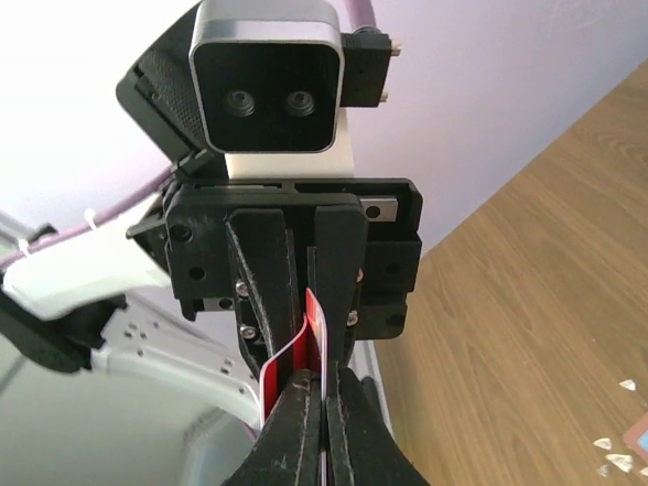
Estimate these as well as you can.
Q1. Depth estimate for the red card near 317,327, please. Answer in centimeters. Digits only.
A1. 11.0

Q2. The spot at 606,62 further away than the spot at 585,400? Return a boolean.
A2. True

Q3. Tell me the distance between the red card near 317,327 and the spot at 585,400. Answer in centimeters. Digits only.
A3. 36.2

Q4. Say the depth of the spot at 621,397. Answer in centimeters. Digits only.
A4. 34.9

